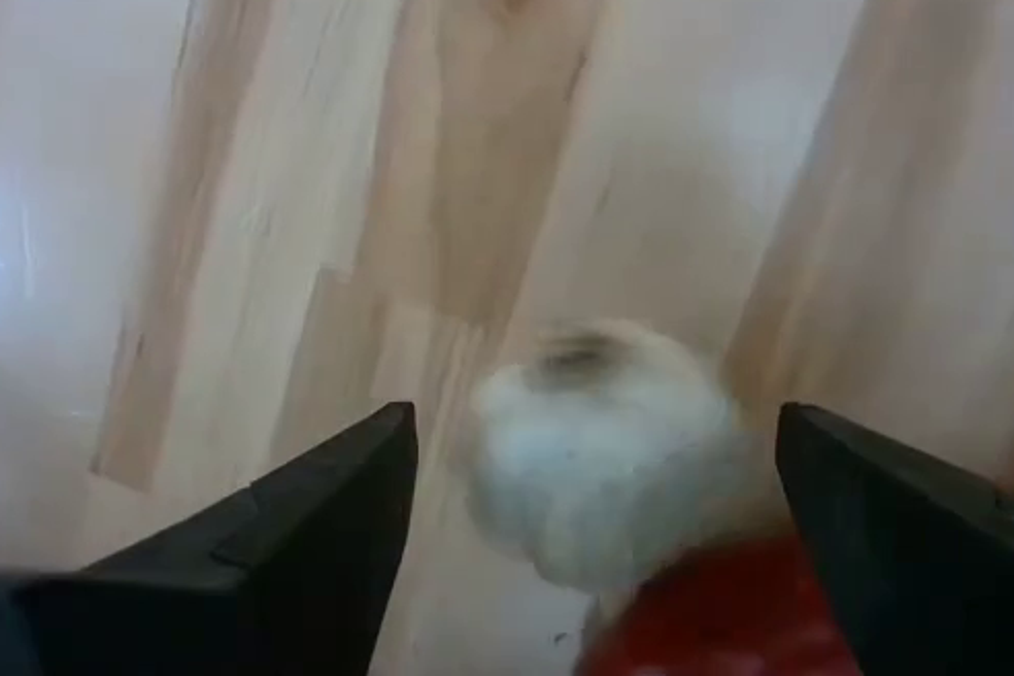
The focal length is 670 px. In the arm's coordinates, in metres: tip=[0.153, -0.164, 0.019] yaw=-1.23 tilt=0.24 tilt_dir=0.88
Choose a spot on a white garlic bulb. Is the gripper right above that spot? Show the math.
White garlic bulb: at (606, 454)
Going straight down, the gripper lands at: (604, 396)
Offset right in the picture ≈ 0.001 m
Offset up in the picture ≈ -0.010 m
Picture right, in the arm's axes = (cos(yaw), sin(yaw)) = (cos(-1.23), sin(-1.23)) = (0.334, -0.942)
Picture up, in the arm's axes = (-sin(yaw), cos(yaw)) = (0.942, 0.334)
Move = offset right × picture right + offset up × picture up = 0.001 × (0.334, -0.942) + (-0.010) × (0.942, 0.334) = (-0.009, -0.004) m
New position = tip + move = (0.153, -0.164) + (-0.009, -0.004) = (0.144, -0.168) m
Distance to move = √((-0.009)² + (-0.004)²) = 0.010 m
Lined up (within 0.02 m)? 0.010 < 0.02, so yes
